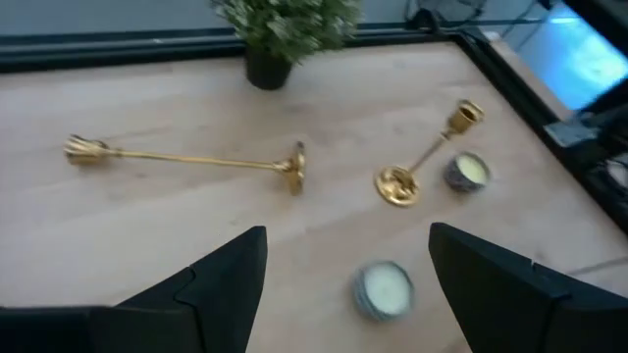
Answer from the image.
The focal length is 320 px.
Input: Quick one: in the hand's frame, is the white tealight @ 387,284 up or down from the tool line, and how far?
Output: Down 6.7 in.
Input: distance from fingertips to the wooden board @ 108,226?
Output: Roughly 12.3 in.
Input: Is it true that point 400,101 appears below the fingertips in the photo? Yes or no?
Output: No.
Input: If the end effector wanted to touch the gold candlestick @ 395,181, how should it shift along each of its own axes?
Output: Right 4.0 in, then down 4.0 in, then forward 12.9 in.
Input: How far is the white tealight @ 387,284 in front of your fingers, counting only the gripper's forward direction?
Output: Roughly 7.4 in.
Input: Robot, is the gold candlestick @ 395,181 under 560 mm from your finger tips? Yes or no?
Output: Yes.
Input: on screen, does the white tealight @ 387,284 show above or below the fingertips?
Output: Below.
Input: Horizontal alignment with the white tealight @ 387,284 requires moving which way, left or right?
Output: Right.
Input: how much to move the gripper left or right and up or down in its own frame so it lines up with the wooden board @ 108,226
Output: Left 8.9 in, then down 4.0 in.
